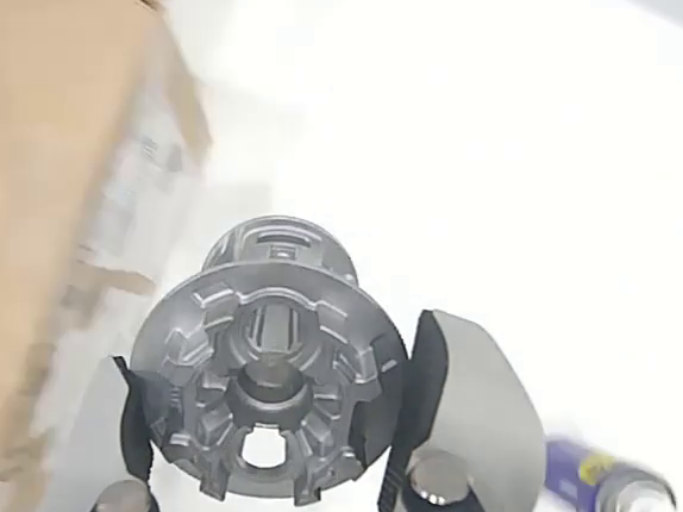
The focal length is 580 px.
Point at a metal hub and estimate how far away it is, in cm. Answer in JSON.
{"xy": [267, 354], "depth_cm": 10.8}
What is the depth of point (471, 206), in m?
0.382
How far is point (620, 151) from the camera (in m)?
0.381
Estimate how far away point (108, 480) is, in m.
0.094
